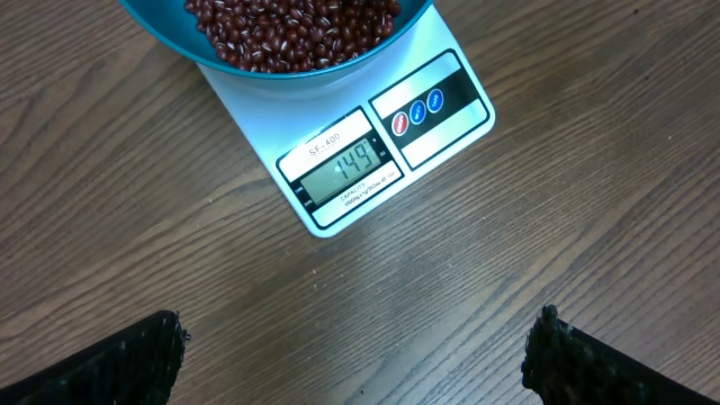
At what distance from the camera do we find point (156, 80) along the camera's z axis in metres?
0.256

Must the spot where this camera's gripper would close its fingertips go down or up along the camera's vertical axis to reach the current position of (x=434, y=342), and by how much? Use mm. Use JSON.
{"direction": "down", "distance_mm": 68}

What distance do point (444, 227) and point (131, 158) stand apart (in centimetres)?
22.9

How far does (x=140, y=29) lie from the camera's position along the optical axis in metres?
0.256

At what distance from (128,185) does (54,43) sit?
111 millimetres

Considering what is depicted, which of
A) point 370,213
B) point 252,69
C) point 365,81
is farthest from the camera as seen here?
point 370,213

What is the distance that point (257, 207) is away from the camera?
26.0 centimetres

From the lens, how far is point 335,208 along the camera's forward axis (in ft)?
0.810

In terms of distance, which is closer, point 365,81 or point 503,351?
point 365,81

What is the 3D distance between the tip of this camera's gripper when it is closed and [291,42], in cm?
16.3

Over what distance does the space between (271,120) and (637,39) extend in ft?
0.928

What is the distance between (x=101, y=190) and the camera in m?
0.253

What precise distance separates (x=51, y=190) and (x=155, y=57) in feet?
0.386

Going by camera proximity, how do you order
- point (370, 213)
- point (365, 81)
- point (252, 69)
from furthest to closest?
point (370, 213), point (365, 81), point (252, 69)

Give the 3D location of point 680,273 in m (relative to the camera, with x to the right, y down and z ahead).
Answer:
(0.247, 0.054, 0.281)

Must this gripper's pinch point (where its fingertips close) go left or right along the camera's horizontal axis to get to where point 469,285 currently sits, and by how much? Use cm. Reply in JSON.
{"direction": "right", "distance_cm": 8.1}

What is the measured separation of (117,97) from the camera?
0.254 metres

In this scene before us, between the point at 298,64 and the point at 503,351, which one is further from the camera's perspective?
the point at 503,351

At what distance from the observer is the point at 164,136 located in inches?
10.08

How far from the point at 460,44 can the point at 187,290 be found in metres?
0.266

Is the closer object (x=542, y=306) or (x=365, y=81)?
(x=365, y=81)

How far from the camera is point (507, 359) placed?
0.272 meters

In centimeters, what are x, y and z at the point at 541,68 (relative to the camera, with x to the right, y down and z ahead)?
(13.6, -10.2, 27.3)

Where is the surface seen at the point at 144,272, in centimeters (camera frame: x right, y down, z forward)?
(-15.2, 4.8, 25.5)

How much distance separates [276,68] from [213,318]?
0.579 feet

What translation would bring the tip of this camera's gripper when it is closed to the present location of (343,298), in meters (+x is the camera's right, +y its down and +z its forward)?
(-0.012, 0.035, 0.168)

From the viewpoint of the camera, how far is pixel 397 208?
0.873 feet
